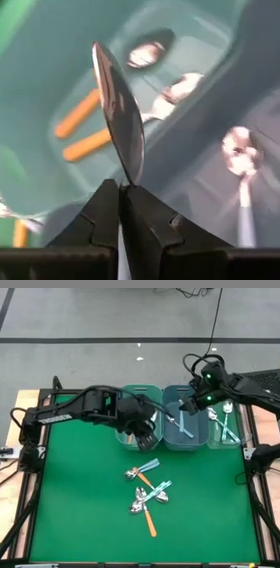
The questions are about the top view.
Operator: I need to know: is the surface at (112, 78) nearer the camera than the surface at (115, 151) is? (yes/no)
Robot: yes
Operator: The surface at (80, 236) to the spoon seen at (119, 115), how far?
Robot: 46 millimetres
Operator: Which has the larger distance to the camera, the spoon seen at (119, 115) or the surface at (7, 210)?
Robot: the surface at (7, 210)
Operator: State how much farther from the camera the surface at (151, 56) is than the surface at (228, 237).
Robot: 74 millimetres
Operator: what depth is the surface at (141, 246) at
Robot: 75 millimetres
